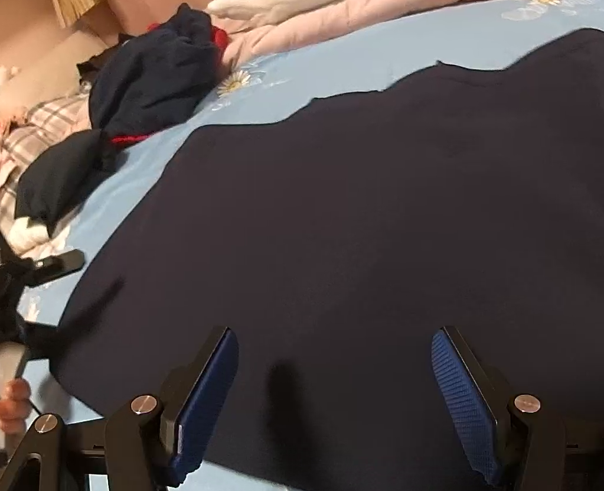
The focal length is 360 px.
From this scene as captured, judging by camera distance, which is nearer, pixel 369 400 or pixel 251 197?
pixel 369 400

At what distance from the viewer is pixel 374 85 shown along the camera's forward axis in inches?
13.52

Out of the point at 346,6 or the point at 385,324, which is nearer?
the point at 385,324

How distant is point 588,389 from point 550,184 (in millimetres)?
97

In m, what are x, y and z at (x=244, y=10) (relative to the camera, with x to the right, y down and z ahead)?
(-0.125, -0.457, 0.598)

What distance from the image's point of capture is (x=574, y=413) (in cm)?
8.4

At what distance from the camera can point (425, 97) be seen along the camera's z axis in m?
0.229

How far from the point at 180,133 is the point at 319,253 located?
0.474m

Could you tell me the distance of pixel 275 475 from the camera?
0.123 metres

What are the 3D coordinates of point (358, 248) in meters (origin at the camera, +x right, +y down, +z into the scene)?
(0.027, 0.001, 0.171)

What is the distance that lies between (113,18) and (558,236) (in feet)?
5.537

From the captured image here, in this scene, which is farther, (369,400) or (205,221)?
(205,221)

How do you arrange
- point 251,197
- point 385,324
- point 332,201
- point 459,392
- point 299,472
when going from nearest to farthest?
point 459,392 → point 299,472 → point 385,324 → point 332,201 → point 251,197

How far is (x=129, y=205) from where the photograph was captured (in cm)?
43.0

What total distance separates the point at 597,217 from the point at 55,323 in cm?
47.2

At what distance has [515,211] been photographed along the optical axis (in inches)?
5.54

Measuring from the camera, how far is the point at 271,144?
0.271m

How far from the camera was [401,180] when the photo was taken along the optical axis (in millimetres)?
183

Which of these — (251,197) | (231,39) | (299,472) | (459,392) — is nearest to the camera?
(459,392)

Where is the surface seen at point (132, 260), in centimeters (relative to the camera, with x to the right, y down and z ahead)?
(-13.4, 1.2, 26.3)

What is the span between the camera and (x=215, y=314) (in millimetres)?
189

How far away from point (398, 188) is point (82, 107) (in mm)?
1022

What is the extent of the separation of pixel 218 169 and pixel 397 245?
17.7 centimetres
